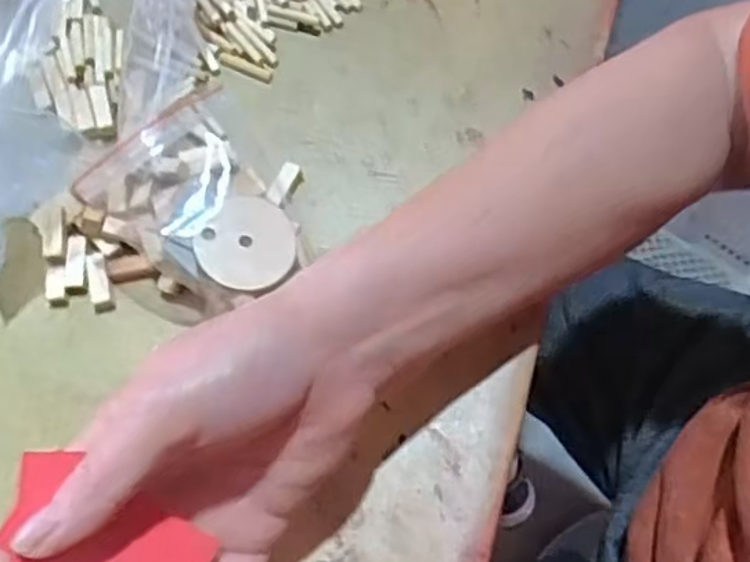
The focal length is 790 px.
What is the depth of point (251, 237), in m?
0.338
